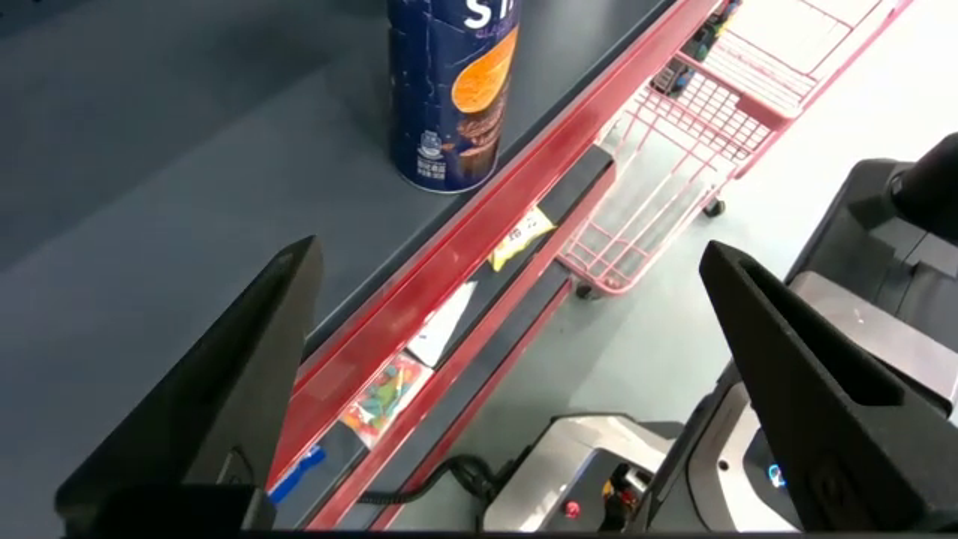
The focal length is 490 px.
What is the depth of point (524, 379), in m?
1.239
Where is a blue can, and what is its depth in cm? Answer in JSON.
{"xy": [454, 36], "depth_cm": 20.4}
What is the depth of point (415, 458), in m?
1.010
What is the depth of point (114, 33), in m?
0.331
